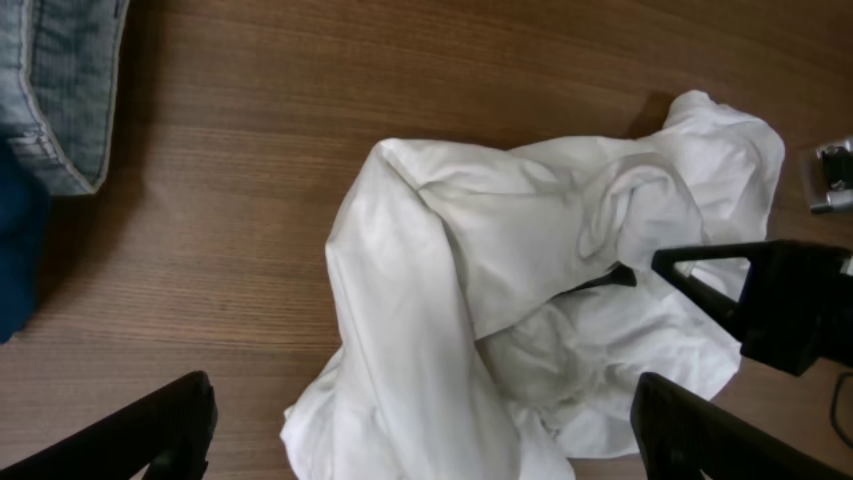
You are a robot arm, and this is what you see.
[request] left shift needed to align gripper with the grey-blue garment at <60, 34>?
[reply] yes
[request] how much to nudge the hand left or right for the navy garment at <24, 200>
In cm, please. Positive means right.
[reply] -18.5
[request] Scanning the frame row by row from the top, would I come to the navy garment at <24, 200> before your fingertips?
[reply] yes
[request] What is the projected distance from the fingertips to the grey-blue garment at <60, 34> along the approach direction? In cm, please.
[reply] 18.0
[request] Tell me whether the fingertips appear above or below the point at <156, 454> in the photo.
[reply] above
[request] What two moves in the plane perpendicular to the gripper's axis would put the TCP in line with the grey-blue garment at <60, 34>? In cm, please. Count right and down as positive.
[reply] (-19.3, -7.1)
